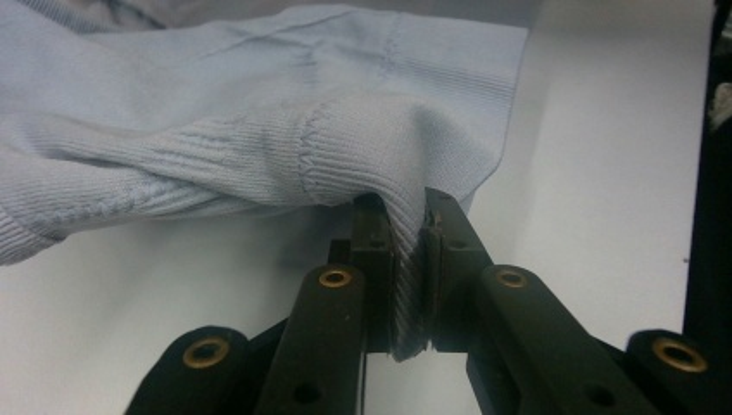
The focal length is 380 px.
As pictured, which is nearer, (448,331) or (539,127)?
(448,331)

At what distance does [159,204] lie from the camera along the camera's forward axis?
0.371ft

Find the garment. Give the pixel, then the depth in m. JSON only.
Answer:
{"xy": [411, 260], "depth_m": 0.093}

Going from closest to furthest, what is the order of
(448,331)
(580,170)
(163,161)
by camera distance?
1. (448,331)
2. (163,161)
3. (580,170)

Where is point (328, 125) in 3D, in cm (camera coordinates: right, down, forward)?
(-0.9, -2.0, 9.2)

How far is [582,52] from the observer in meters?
0.214

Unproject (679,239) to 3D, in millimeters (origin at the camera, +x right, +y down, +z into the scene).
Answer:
(143, 14, 169)

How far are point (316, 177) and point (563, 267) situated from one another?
0.432 feet

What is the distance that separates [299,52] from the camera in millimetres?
198

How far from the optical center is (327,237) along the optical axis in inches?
7.33

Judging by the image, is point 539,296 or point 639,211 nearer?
point 539,296

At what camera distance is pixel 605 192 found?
0.594 ft

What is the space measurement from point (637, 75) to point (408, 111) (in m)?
0.181

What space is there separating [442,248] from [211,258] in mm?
143

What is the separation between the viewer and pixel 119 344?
0.173m

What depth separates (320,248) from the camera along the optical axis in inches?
7.26

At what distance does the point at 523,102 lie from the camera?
20.5cm

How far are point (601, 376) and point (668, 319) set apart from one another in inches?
5.79
